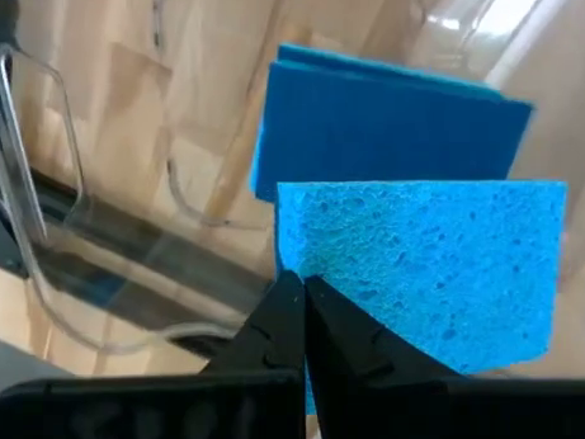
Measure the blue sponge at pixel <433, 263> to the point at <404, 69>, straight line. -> 12.7 cm
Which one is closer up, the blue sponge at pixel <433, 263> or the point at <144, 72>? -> the blue sponge at pixel <433, 263>
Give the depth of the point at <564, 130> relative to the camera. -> 21.9 cm
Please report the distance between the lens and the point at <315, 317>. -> 8.4 cm
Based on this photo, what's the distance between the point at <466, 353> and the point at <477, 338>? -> 0.6 cm
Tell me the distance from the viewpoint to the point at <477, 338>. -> 13.0 cm
